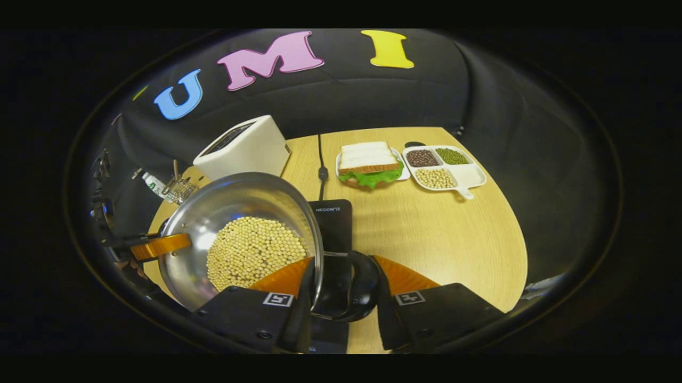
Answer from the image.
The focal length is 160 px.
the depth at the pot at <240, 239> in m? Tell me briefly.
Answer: Estimated at 0.192 metres.
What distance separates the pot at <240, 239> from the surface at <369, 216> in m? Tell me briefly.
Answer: Roughly 0.196 metres.
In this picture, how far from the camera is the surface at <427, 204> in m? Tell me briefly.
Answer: Roughly 0.229 metres.
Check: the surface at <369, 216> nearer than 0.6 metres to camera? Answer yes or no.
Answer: yes
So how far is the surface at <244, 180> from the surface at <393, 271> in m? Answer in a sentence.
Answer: It comes to 0.210 metres.
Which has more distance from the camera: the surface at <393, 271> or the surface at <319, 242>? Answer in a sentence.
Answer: The surface at <319, 242> is further.
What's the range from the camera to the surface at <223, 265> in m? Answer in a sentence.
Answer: It's 0.163 metres away.
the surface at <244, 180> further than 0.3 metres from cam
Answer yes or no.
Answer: no
